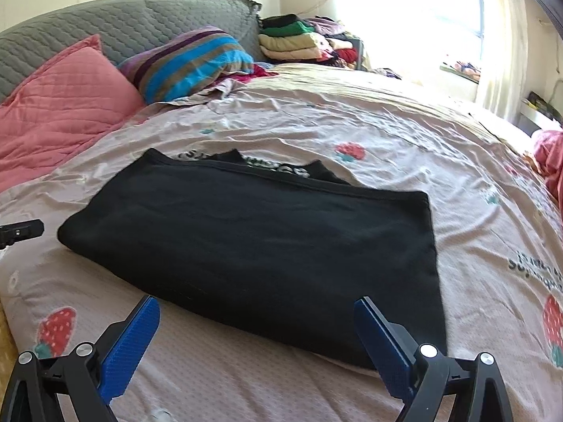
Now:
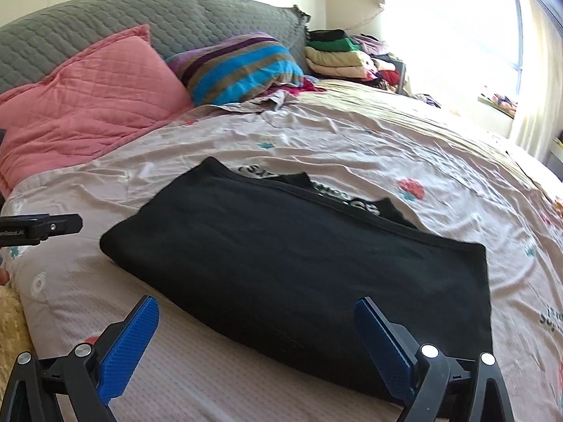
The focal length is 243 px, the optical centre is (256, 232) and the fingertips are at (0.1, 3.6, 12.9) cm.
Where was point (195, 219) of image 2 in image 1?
[132, 202]
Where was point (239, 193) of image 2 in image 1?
[173, 176]
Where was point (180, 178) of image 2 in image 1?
[123, 171]
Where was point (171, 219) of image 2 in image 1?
[113, 206]
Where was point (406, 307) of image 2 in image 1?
[329, 255]
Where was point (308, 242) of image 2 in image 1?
[229, 208]
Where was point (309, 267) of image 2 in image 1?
[227, 229]
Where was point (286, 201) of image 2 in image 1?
[214, 176]
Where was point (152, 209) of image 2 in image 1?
[98, 200]
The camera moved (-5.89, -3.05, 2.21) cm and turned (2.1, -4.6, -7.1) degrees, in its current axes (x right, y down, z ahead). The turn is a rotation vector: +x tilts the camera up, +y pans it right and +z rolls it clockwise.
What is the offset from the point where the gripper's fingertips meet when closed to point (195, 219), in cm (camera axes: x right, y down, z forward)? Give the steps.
In image 1: (132, 202)
Lens distortion: too large to triangulate
Depth by eye ≈ 26.2 cm
Right of the camera ≈ -6.8 cm
Down from the camera ≈ -1.4 cm
From the fingertips = (right, down, depth) − fingertips = (-6.8, -1.4, 26.2) − (0.1, 3.6, 12.9) = (-6.9, -5.0, 13.3) cm
Between the fingers? no
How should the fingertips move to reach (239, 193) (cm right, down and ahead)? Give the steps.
In image 1: (173, 176)
Lens distortion: too large to triangulate
Depth by eye ≈ 31.1 cm
Right of the camera = (x − centre x) × depth ÷ focal length = (239 − 256) × 31.1 ÷ 243 = -2.2 cm
Down from the camera = (y − centre y) × depth ÷ focal length = (193 − 232) × 31.1 ÷ 243 = -5.0 cm
From the fingertips = (right, down, depth) − fingertips = (-2.2, -5.0, 31.1) − (0.1, 3.6, 12.9) = (-2.3, -8.6, 18.2) cm
Between the fingers? no
